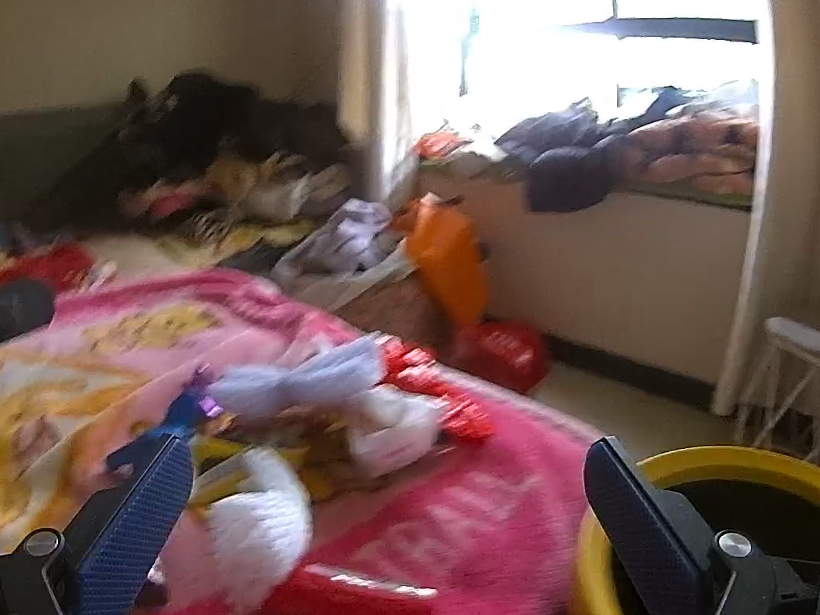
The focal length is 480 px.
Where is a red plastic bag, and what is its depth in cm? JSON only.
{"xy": [504, 353], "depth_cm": 155.9}
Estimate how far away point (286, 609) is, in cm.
21.3
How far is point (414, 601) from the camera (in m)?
0.211
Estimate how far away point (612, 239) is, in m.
1.460
